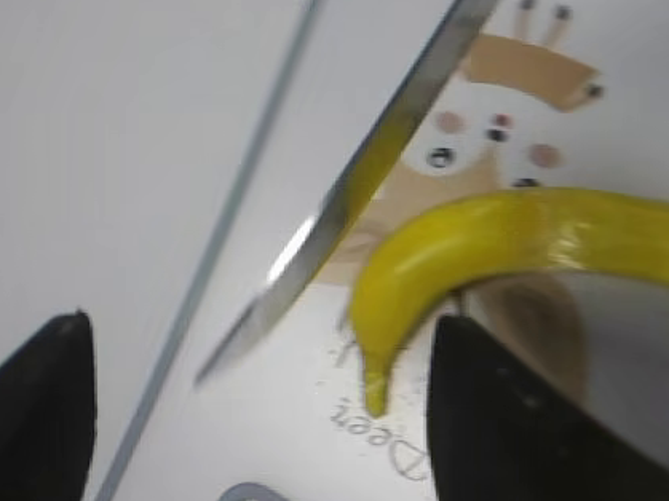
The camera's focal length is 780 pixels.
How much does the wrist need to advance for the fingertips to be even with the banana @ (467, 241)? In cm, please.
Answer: 19.2
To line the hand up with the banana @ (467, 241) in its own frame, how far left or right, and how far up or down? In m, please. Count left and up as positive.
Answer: (-0.088, -0.070)
